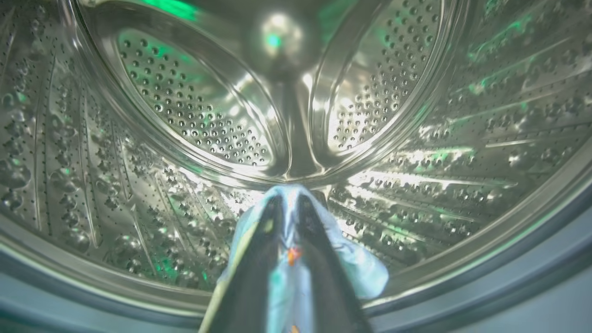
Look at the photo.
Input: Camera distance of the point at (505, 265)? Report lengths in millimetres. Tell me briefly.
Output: Somewhere near 130 mm.
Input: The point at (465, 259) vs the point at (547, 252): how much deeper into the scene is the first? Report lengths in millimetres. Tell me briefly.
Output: By about 35 mm.
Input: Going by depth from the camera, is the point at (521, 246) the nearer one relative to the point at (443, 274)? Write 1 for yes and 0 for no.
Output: 1
